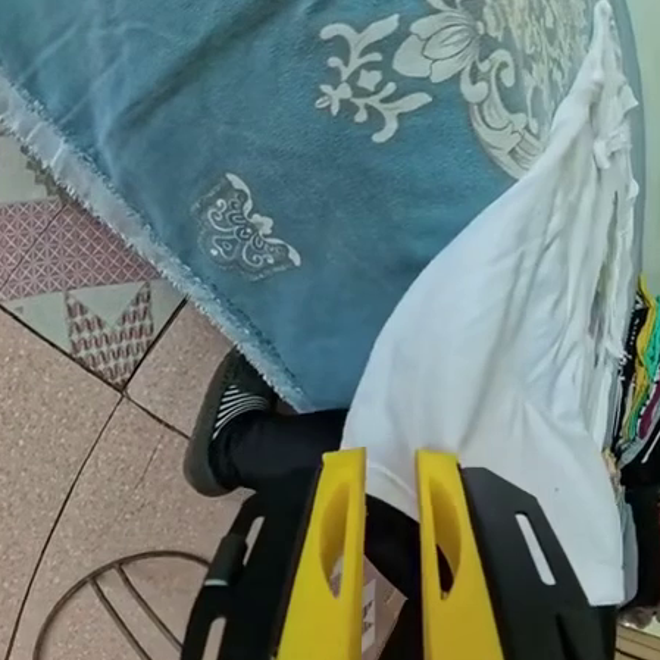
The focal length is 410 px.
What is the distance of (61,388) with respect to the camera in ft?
1.706

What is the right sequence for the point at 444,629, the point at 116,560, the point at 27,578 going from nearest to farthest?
the point at 444,629 → the point at 27,578 → the point at 116,560

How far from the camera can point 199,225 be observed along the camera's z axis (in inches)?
12.10

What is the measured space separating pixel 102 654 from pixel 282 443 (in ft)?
1.803

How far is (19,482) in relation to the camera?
465mm

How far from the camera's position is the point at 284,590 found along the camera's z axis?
0.069 meters

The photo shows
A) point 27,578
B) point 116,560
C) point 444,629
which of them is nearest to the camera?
point 444,629

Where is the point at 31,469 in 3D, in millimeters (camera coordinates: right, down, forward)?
(-426, 155, 480)

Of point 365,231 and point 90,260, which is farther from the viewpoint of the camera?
point 90,260

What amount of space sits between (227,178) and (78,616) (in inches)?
26.61

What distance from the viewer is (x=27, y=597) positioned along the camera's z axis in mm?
444

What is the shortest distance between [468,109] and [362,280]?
0.130 m

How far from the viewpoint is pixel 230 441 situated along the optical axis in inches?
19.58

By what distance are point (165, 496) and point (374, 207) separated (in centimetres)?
60.5

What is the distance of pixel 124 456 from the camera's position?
1.931 feet

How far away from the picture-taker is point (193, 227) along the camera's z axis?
31.3 centimetres

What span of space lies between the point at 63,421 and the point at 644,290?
4.349 ft

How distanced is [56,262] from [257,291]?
362 millimetres

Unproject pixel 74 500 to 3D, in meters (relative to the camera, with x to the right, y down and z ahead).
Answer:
(-0.393, 0.219, 0.523)

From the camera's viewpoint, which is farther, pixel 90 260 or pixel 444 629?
pixel 90 260

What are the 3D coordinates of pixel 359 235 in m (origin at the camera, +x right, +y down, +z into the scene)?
(0.017, -0.058, 0.259)

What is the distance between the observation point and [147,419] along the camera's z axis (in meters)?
0.620

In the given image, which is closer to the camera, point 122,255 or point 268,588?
point 268,588
